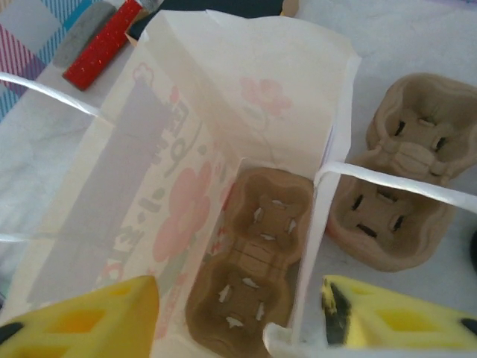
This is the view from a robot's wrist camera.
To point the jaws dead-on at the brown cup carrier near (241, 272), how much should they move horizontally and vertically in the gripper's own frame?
Move the gripper 0.4 cm to the right and 16.0 cm down.
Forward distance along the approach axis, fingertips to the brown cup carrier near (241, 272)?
It's 17.6 cm.
